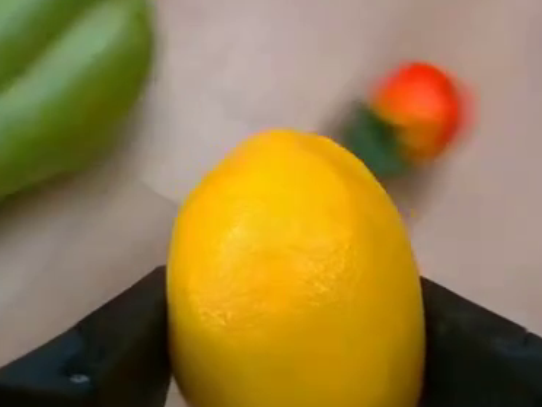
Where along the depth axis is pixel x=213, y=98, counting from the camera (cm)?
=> 15.9
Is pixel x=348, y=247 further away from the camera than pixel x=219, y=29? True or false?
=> false
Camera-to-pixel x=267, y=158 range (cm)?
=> 8.7
